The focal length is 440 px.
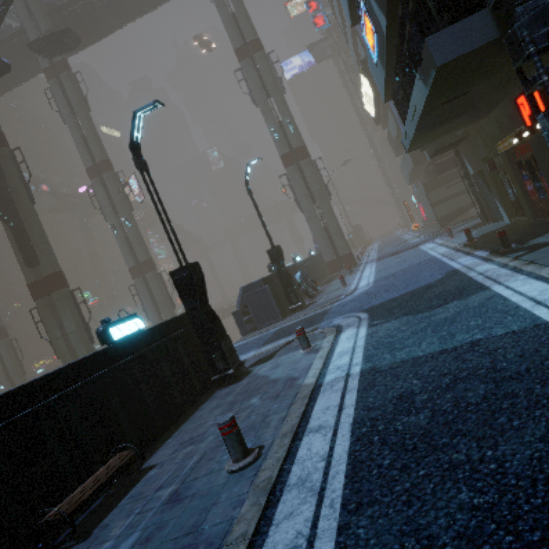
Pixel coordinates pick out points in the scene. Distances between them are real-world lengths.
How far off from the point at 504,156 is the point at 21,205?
2601cm

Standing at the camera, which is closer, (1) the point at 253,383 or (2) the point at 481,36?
(2) the point at 481,36

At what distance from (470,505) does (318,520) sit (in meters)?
1.30

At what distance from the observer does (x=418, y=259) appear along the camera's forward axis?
19196 mm

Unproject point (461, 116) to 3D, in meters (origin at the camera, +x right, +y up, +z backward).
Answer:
(5.52, 4.65, -12.33)

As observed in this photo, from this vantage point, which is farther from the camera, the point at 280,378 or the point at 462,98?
the point at 462,98

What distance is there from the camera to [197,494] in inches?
217

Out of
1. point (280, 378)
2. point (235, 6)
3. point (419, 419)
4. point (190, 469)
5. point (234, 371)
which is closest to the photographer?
point (419, 419)

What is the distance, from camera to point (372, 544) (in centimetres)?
322

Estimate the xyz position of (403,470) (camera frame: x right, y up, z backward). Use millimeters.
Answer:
(1149, -1724, -3914)

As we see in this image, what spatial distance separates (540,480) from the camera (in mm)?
2996

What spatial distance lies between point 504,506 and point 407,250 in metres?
24.1

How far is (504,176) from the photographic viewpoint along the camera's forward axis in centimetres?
1663

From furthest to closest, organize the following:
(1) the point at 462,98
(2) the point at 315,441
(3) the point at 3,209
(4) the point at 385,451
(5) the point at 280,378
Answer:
(3) the point at 3,209, (1) the point at 462,98, (5) the point at 280,378, (2) the point at 315,441, (4) the point at 385,451

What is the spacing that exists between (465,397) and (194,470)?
12.4 feet

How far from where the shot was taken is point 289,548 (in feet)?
12.0

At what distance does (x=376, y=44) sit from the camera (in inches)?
426

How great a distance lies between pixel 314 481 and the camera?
4470 mm

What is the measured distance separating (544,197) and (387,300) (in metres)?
6.18

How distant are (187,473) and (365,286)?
497 inches

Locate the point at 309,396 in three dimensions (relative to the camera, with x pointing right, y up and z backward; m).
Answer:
(0.58, -1.92, -7.13)

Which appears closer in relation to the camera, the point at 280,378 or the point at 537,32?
the point at 537,32

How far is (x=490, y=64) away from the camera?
310 inches
